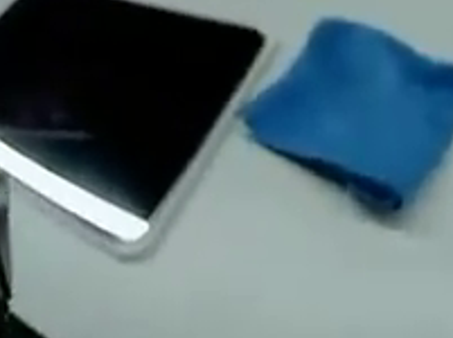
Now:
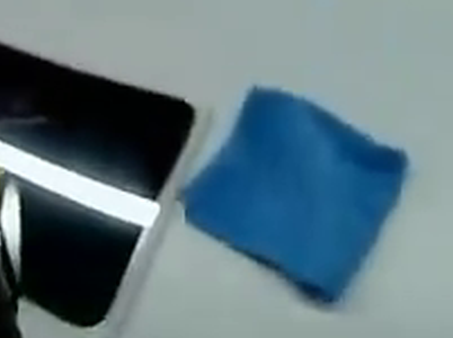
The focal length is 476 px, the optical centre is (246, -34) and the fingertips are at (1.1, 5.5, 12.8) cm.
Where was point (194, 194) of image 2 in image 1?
[257, 110]
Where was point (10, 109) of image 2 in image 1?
[67, 42]
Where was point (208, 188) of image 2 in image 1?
[272, 104]
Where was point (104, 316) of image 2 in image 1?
[145, 225]
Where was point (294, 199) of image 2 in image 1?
[359, 113]
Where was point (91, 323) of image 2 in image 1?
[128, 235]
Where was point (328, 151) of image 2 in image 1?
[394, 70]
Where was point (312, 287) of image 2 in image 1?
[378, 191]
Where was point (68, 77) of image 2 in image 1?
[133, 12]
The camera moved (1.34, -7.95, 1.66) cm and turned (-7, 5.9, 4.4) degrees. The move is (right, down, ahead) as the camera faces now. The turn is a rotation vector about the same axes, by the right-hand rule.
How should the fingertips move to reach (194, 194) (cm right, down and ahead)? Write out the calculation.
Match in image 1: (257, 110)
Lens distortion: too large to triangulate
Estimated depth ≈ 24.3 cm
Right of the camera ≈ -2.9 cm
Down from the camera ≈ 12.8 cm
Offset = (right, down, depth) - fingertips = (-2.9, 12.8, 24.3) - (1.1, 5.5, 12.8) = (-4.0, 7.3, 11.5) cm
Between the fingers? no
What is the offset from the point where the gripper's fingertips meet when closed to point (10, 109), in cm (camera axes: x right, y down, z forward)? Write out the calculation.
Match in image 1: (67, 42)
Lens distortion: too large to triangulate
Estimated depth ≈ 30.3 cm
Right of the camera ≈ -17.1 cm
Down from the camera ≈ 10.4 cm
Offset = (right, down, depth) - fingertips = (-17.1, 10.4, 30.3) - (1.1, 5.5, 12.8) = (-18.2, 4.9, 17.5) cm
Between the fingers? no
